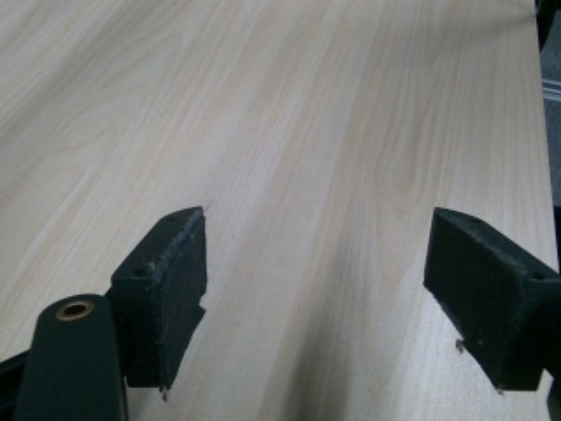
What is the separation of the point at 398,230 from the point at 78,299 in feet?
0.46

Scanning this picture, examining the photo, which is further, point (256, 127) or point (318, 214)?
point (256, 127)

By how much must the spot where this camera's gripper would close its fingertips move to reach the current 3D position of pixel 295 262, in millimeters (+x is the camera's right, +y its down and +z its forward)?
(-4, 15, 55)

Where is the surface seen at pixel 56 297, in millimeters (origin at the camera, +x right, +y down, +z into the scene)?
(-95, 37, 161)

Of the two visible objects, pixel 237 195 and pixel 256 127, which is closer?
pixel 237 195

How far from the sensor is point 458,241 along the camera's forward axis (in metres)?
0.09

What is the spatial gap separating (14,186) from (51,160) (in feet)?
0.07

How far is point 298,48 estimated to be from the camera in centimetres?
25.3

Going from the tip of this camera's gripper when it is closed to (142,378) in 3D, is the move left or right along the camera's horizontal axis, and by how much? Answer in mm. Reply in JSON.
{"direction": "left", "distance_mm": 37}

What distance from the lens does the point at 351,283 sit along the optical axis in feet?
0.53

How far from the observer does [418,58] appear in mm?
245

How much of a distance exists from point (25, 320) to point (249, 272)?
0.09 metres

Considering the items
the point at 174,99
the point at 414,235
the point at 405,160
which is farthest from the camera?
the point at 174,99

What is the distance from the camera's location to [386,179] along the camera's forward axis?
19.2cm

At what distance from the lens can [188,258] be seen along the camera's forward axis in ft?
0.28

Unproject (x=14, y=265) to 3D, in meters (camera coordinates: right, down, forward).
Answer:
(-0.119, 0.025, 0.170)

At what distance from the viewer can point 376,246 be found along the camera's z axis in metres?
0.17

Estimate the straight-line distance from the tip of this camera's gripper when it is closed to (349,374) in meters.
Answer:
0.06

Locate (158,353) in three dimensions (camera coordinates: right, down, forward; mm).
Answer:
(-23, 27, 72)

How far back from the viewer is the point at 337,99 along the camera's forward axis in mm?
225

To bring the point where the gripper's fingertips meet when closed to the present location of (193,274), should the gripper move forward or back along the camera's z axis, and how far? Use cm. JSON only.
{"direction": "back", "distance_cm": 2.2}

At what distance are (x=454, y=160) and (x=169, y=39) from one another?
0.20m

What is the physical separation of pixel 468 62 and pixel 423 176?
10.4 centimetres

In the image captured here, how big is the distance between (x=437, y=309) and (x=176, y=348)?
11.6 centimetres

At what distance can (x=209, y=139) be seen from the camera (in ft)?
0.69

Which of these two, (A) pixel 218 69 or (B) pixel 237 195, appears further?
(A) pixel 218 69

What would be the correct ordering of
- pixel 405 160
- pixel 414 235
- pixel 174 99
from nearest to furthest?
pixel 414 235
pixel 405 160
pixel 174 99
